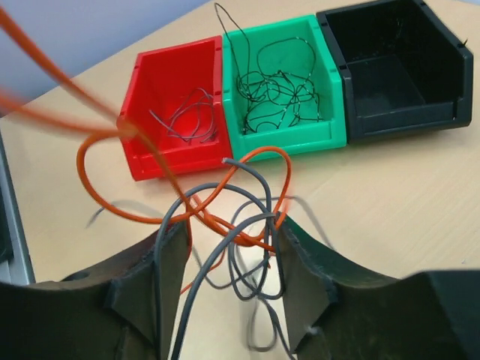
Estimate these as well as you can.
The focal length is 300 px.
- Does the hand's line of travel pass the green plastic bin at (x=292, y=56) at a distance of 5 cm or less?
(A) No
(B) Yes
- (A) No
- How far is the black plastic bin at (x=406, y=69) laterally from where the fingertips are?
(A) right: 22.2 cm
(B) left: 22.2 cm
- (A) right: 22.2 cm
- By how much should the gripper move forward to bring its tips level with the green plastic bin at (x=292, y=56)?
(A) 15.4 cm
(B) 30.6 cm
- (B) 30.6 cm
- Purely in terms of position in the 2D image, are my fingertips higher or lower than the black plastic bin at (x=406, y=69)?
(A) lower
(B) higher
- (A) lower
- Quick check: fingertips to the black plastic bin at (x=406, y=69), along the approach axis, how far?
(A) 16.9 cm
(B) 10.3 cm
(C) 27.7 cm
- (C) 27.7 cm
